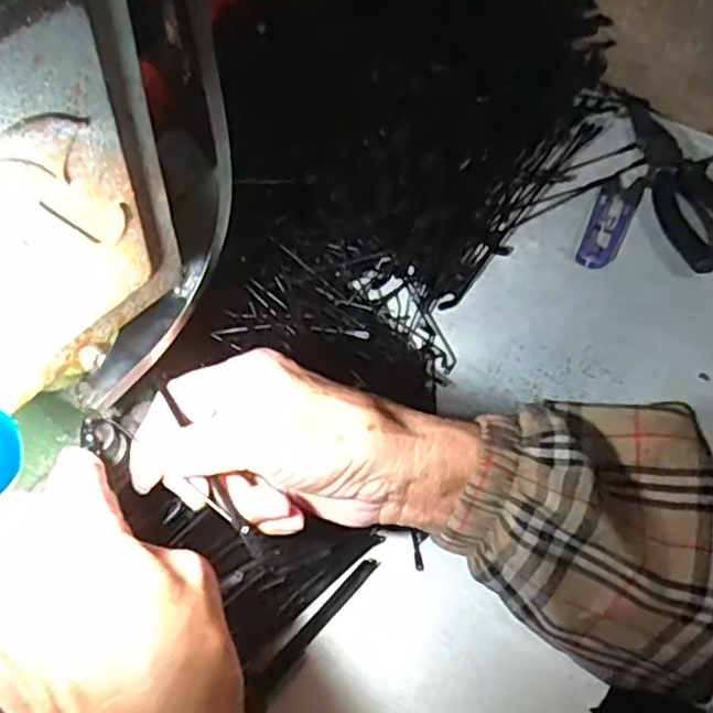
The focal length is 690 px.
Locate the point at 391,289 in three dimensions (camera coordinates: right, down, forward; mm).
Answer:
(20, -42, 447)

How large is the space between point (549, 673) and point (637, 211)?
0.322m

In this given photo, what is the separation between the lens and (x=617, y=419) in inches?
11.80

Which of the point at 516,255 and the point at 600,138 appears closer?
the point at 516,255

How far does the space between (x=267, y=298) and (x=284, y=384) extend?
132mm

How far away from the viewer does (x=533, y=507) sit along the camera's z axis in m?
0.275

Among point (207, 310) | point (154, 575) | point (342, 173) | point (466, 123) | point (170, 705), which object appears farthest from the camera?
point (466, 123)

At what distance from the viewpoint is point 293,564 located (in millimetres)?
323

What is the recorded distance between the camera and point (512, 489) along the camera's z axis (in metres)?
0.283

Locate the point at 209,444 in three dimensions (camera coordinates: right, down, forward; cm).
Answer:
(-6.4, 3.8, 29.1)

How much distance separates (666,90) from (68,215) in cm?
52.9

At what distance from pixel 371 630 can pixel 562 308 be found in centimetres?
23.6

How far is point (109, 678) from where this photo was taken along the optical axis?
18.7 cm

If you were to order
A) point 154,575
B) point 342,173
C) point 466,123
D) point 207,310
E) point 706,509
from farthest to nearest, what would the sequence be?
point 466,123, point 342,173, point 207,310, point 706,509, point 154,575

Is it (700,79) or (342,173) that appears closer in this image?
(342,173)

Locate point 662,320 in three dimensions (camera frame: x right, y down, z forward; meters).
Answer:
(0.181, -0.020, 0.448)

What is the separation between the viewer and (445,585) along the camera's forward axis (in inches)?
13.04

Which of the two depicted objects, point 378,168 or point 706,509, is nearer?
point 706,509

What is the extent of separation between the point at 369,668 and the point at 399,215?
27.2cm

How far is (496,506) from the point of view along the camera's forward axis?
0.284 m

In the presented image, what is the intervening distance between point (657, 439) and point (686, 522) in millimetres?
33

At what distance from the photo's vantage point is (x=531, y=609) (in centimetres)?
29.3

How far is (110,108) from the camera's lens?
0.178m
